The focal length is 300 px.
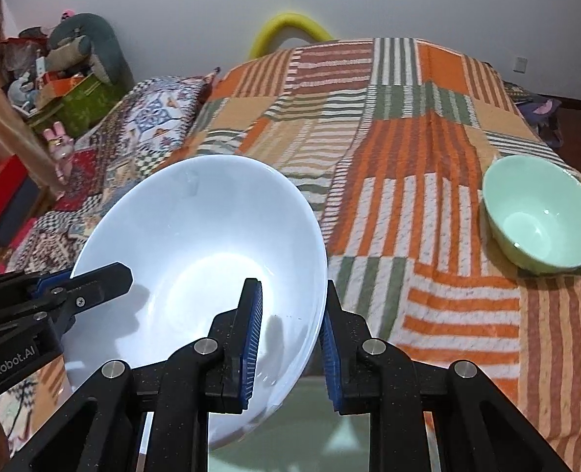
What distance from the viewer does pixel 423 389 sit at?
0.066 metres

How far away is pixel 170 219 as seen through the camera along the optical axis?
0.167 m

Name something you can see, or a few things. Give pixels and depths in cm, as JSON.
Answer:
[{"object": "large white bowl", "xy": [200, 263], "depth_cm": 17.1}, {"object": "pale green bowl", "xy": [540, 217], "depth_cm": 24.8}]

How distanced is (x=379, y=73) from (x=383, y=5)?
0.899 metres

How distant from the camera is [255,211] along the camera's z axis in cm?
15.2

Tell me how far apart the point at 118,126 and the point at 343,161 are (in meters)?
0.700

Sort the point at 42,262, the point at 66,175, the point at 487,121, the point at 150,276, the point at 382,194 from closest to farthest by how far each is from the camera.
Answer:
the point at 150,276 < the point at 382,194 < the point at 487,121 < the point at 42,262 < the point at 66,175

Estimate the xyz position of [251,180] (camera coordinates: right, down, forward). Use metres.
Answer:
(-0.019, -0.027, 0.146)

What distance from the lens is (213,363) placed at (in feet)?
0.242

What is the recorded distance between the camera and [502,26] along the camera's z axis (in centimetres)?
96.8

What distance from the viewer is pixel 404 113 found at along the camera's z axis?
0.446 m

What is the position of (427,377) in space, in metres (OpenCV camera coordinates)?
(0.037, 0.039, 0.070)

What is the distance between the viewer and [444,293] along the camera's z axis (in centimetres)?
24.4

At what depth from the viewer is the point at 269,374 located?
0.125 metres

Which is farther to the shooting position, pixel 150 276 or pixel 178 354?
pixel 150 276

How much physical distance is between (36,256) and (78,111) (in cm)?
90.5

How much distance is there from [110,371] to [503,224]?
1.113ft

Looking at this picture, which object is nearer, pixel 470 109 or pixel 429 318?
pixel 429 318
